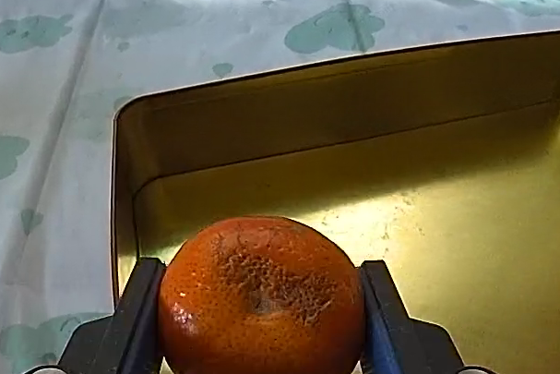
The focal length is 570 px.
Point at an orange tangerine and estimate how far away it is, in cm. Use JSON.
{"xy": [261, 314], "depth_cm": 9.5}
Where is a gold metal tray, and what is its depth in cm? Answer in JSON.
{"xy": [441, 92], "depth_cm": 26.0}
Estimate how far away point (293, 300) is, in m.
0.096
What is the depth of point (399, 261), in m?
0.219
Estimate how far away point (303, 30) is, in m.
0.343
